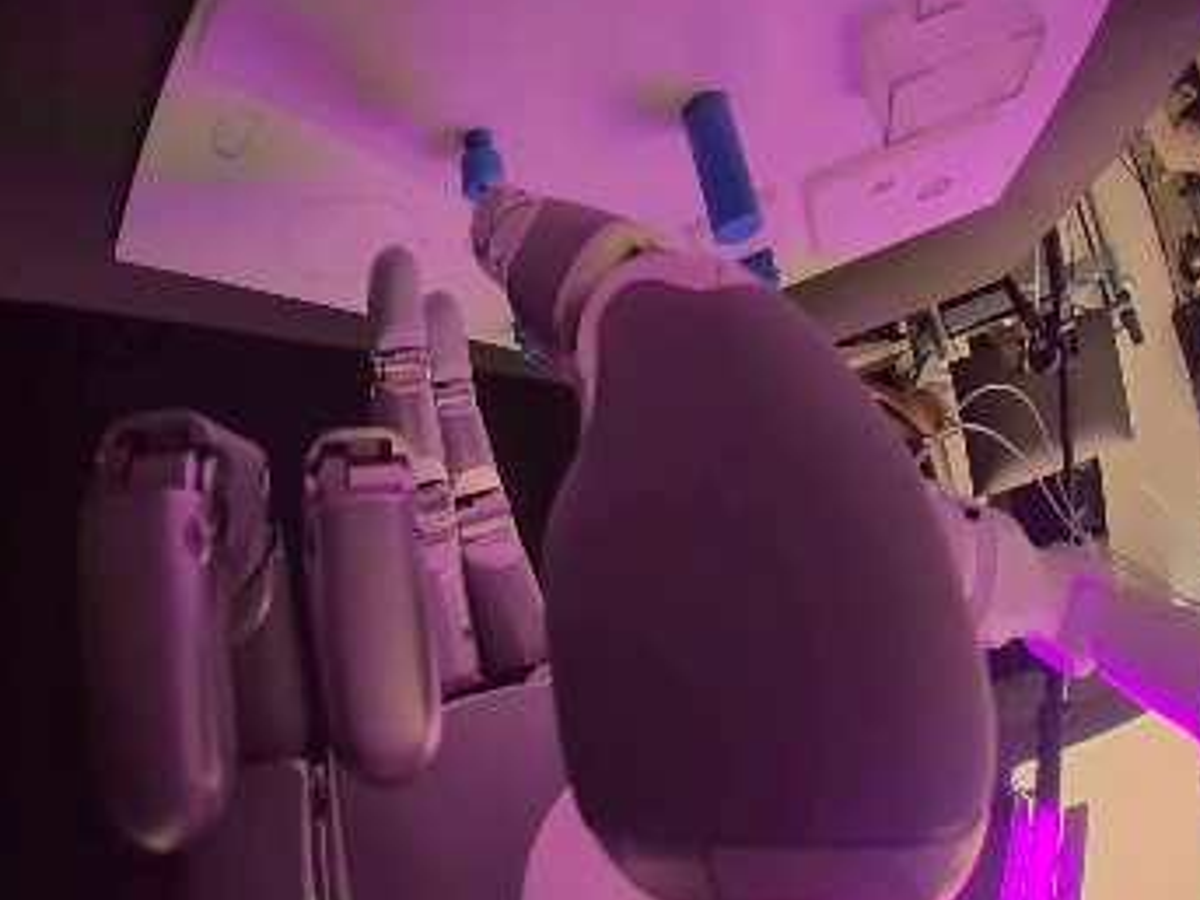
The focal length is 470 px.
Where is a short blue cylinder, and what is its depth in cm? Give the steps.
Position in the image: (729, 197)
Opposite edges: (703, 93), (739, 239)
Apparent size = sqrt((739 - 703)^2 + (239 - 93)^2) = 150 px
Actual size ≈ 4.2 cm
Depth = focal length * actual size / apparent size = 470 * 4.2 / 150 = 13.2 cm
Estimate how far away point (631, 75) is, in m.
0.136
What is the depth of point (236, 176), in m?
0.127
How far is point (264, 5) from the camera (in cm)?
8.1
